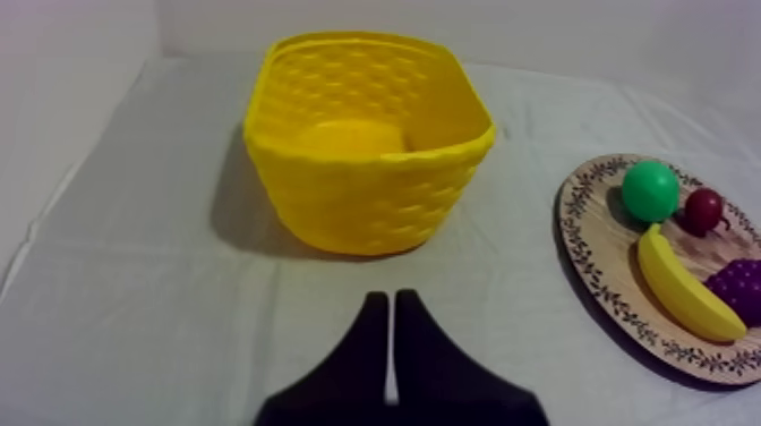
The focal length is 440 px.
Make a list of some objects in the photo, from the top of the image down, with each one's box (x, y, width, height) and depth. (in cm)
- yellow basket: [243, 32, 252, 223], 48.4 cm
- round patterned plate: [557, 154, 204, 230], 39.7 cm
- green ball: [622, 161, 57, 61], 38.8 cm
- red toy cherry: [684, 188, 40, 45], 39.5 cm
- yellow toy banana: [638, 223, 108, 119], 30.8 cm
- purple toy grapes: [706, 259, 55, 68], 31.1 cm

